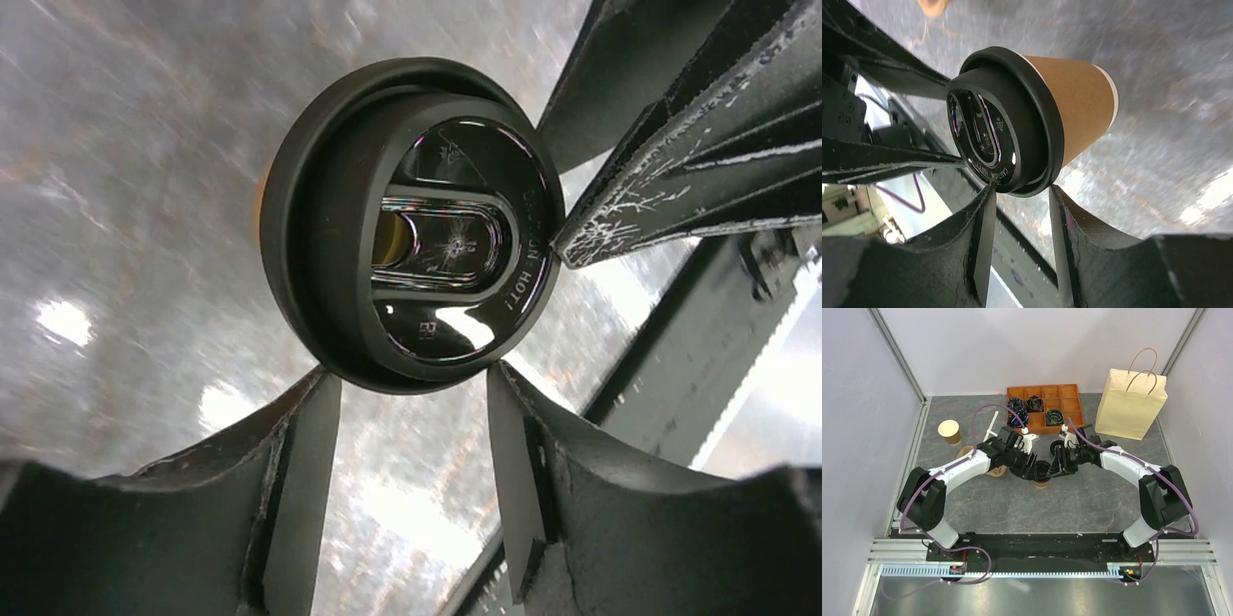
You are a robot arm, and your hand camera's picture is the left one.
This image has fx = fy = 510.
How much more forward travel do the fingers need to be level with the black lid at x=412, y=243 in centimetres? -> 0.9 cm.
